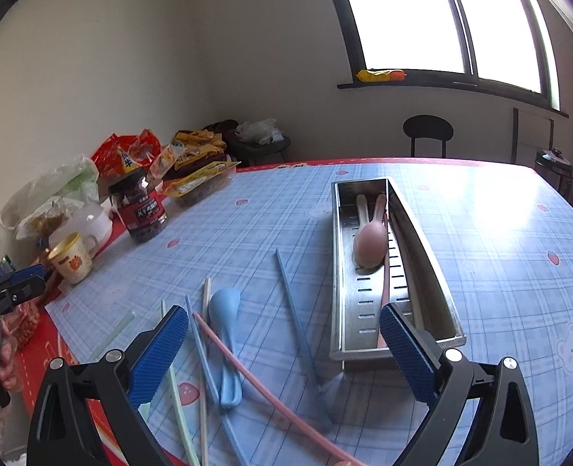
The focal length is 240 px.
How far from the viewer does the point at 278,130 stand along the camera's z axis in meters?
1.096

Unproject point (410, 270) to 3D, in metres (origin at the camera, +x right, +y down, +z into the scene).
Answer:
(0.131, 0.039, 0.224)

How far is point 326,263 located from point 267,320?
9.8cm

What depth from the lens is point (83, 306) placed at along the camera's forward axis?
289mm

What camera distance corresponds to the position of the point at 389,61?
968 mm

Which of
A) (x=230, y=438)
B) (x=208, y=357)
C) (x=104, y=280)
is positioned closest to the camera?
(x=230, y=438)

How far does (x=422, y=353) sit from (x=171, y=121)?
1287 mm

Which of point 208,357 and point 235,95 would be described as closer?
point 208,357

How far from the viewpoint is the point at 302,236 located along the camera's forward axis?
13.04 inches

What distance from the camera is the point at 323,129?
1.202 metres

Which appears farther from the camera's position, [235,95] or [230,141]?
[235,95]

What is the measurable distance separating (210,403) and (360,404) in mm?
121

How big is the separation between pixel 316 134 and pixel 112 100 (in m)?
1.048

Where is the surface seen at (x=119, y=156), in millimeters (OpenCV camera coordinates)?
(-583, -271, 648)

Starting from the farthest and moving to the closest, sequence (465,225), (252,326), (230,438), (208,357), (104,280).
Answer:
(104,280) → (465,225) → (252,326) → (208,357) → (230,438)

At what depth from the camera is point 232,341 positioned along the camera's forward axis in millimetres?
199

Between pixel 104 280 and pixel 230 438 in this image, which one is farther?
pixel 104 280

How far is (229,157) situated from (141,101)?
523mm

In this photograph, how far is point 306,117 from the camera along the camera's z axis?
1.194 meters

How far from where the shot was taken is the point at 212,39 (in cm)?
105.0

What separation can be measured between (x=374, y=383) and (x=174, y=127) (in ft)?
4.179

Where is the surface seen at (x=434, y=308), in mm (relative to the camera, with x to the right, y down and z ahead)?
(125, 63, 165)

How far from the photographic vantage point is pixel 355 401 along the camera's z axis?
0.450ft
